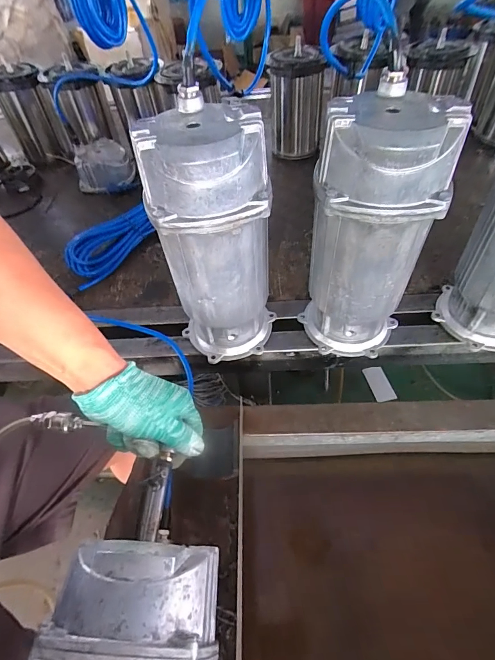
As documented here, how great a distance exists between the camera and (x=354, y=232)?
355 mm

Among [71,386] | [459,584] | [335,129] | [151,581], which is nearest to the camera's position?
[151,581]

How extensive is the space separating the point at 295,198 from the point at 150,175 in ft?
1.62

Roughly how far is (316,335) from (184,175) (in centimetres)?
30.0

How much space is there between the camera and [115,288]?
623mm

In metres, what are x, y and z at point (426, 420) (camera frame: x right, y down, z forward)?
(0.225, 0.113, 0.448)

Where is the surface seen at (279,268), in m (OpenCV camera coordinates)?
(0.057, -0.109, 0.628)

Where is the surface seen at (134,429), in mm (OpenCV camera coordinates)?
(-109, 97, 345)

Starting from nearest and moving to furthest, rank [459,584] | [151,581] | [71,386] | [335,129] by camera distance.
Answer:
[151,581] < [335,129] < [71,386] < [459,584]

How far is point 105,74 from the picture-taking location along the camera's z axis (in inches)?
30.17

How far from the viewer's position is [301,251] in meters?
0.65

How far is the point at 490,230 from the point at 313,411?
0.30 metres

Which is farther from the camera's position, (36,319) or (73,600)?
(36,319)

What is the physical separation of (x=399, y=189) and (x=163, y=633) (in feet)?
1.28

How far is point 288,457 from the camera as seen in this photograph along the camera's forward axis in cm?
50.0

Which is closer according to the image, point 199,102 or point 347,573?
point 199,102

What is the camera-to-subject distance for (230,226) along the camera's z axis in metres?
0.34

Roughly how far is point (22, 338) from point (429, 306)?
0.55m

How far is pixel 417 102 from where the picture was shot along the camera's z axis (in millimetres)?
323

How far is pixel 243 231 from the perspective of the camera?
35.5 cm

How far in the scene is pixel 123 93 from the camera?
0.82 metres

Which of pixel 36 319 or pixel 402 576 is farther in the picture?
pixel 402 576

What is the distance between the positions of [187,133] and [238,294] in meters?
0.17
